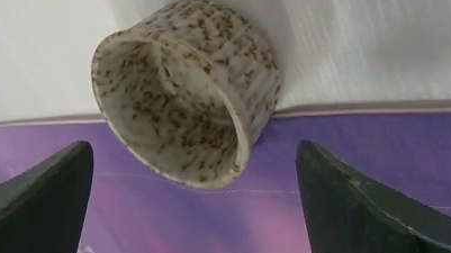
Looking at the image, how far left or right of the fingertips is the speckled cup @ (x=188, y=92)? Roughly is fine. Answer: I'd say 3 millimetres to the left.
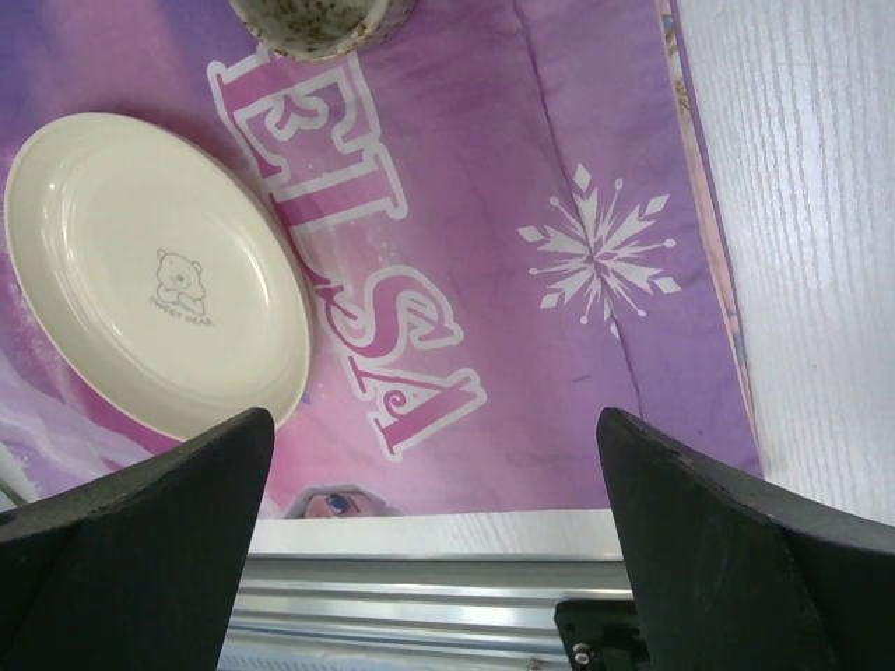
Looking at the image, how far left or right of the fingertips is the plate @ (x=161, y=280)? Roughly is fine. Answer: I'd say 166 millimetres to the left.
